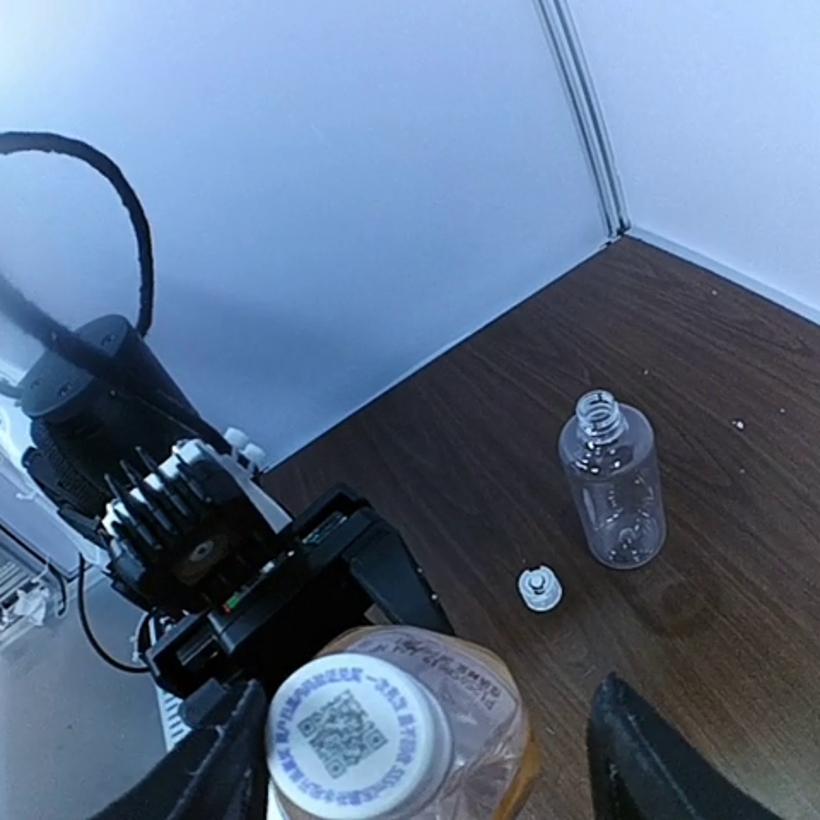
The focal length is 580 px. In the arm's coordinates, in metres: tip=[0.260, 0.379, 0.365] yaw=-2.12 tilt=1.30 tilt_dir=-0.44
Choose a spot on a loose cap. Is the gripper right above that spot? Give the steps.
Loose cap: pixel (540, 590)
Where the gripper would land: (431, 717)
Gap right in the image ≈ -0.030 m (measured in the arm's xy plane; from this camera angle, the point appears right of the landing spot)
Gap up in the image ≈ 0.212 m
Image right, in the arm's axes = (cos(yaw), sin(yaw)) = (cos(-2.12), sin(-2.12)) = (-0.522, -0.853)
Image up, in the arm's axes = (-sin(yaw), cos(yaw)) = (0.853, -0.522)
Move = gap right × image right + gap up × image up = -0.030 × (-0.522, -0.853) + 0.212 × (0.853, -0.522) = (0.196, -0.085) m
Goal = tip + move = (0.260, 0.379) + (0.196, -0.085) = (0.456, 0.294) m
Distance to move = √(0.196² + (-0.085)²) = 0.214 m
Lined up (within 0.02 m)? 0.214 ≥ 0.02, so no
